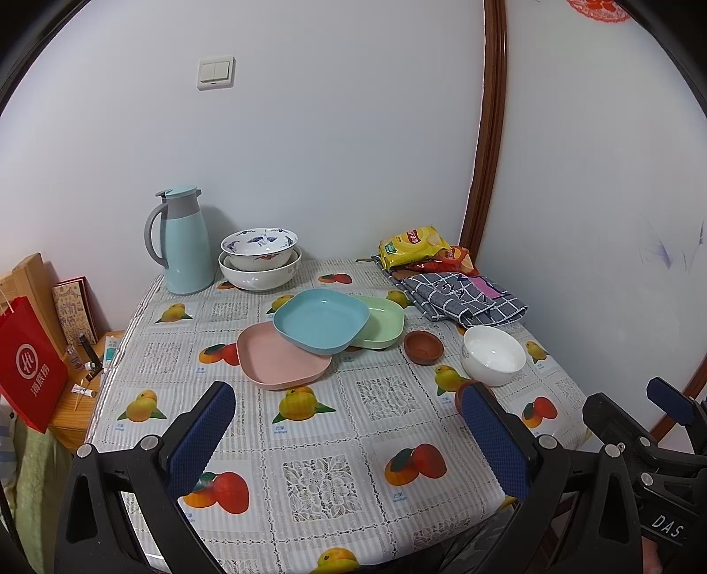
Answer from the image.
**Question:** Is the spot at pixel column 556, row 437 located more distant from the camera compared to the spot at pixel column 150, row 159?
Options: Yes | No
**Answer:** No

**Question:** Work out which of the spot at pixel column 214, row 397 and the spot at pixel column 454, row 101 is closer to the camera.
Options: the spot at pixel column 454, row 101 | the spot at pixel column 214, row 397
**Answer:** the spot at pixel column 214, row 397

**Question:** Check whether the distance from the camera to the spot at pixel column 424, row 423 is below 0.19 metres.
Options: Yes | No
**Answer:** No

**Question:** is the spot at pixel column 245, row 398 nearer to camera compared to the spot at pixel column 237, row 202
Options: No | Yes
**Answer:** Yes

